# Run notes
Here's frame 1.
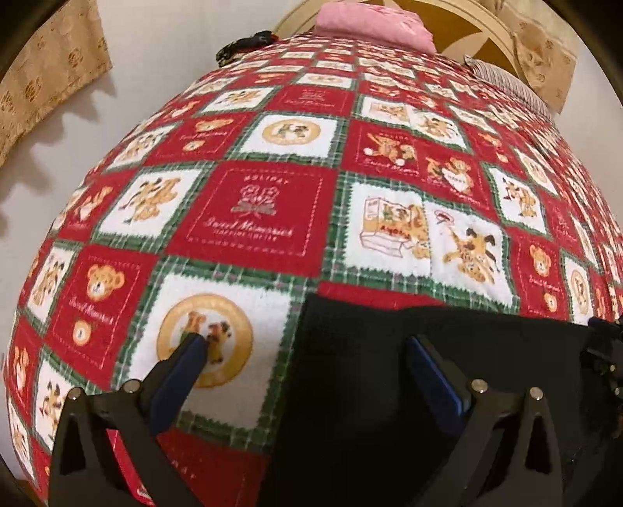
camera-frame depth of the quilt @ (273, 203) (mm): 158
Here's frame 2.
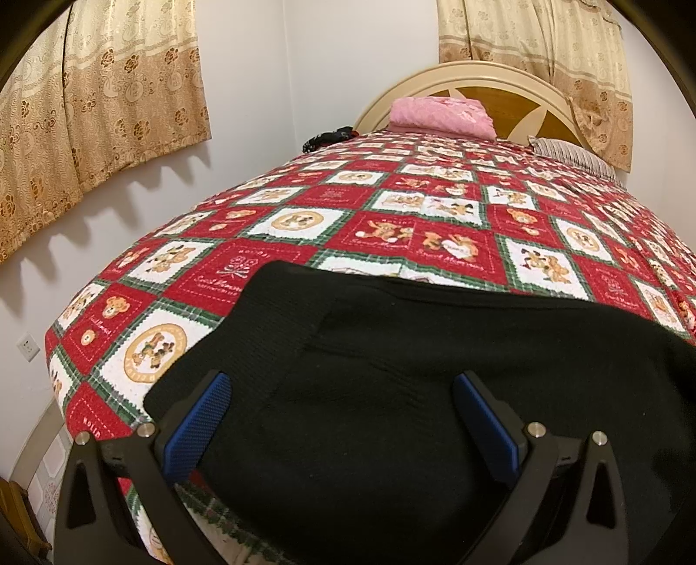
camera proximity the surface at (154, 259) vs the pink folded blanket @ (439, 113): surface at (154, 259)
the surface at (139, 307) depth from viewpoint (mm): 177
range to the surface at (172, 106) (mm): 775
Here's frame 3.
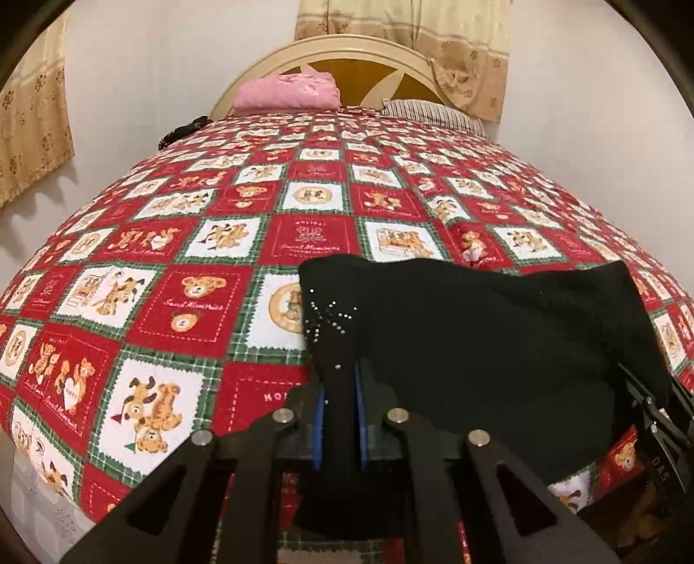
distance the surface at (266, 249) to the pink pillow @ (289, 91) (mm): 1319
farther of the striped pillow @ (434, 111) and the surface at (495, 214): striped pillow @ (434, 111)
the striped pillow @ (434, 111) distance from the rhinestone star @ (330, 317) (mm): 1615
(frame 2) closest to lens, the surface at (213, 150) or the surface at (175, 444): surface at (175, 444)
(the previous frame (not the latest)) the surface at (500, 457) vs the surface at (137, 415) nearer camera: surface at (500, 457)
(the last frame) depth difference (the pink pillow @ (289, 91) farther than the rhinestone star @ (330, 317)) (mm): 931
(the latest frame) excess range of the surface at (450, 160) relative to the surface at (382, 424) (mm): 487
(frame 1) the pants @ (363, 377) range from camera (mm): 101
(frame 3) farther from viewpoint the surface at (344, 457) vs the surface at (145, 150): surface at (145, 150)
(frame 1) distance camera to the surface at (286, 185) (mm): 166
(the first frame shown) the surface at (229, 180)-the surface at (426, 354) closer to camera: surface at (426, 354)
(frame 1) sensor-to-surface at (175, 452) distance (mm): 79
